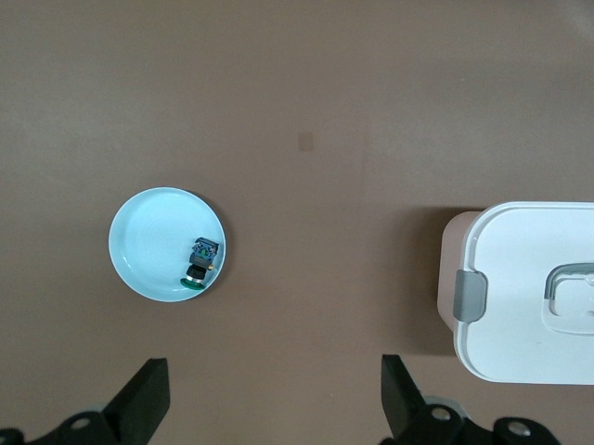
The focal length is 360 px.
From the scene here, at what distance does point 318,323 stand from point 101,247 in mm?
379

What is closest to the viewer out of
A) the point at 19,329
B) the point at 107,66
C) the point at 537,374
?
the point at 537,374

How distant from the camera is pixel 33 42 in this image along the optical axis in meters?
0.546

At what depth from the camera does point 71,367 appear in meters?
0.608

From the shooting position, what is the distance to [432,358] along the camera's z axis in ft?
2.017

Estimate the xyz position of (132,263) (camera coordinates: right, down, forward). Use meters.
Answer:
(-0.272, 0.061, 0.580)

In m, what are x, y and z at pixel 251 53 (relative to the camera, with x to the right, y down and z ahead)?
(-0.074, -0.268, 0.552)

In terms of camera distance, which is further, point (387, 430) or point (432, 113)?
point (387, 430)

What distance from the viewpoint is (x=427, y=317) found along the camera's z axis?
0.606 metres

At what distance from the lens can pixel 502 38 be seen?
21.83 inches

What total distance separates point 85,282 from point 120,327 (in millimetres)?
94

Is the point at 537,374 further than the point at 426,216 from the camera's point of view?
No

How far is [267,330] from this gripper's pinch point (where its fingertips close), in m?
0.457

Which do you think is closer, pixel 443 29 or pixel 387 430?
pixel 443 29

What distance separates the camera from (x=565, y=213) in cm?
43.6

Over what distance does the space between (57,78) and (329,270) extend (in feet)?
1.716

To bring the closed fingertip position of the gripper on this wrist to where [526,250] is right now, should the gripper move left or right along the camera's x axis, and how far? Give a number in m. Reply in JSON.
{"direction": "right", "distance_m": 0.291}

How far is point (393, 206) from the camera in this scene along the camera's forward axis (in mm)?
583

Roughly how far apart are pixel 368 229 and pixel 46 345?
1.884 ft

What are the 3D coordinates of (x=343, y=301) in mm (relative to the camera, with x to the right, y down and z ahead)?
(73, 126, 601)

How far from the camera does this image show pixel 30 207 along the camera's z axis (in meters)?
0.575

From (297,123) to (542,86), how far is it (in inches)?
15.45

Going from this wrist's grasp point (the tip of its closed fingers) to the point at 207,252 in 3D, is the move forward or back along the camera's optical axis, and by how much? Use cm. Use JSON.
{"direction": "forward", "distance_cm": 39.1}

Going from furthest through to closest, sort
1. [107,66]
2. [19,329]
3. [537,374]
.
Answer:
[19,329] → [107,66] → [537,374]

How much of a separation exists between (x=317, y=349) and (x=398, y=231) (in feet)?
0.789

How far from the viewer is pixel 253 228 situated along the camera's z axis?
58.4 cm

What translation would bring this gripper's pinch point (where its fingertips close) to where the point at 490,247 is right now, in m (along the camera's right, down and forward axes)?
(0.245, -0.037, 0.276)
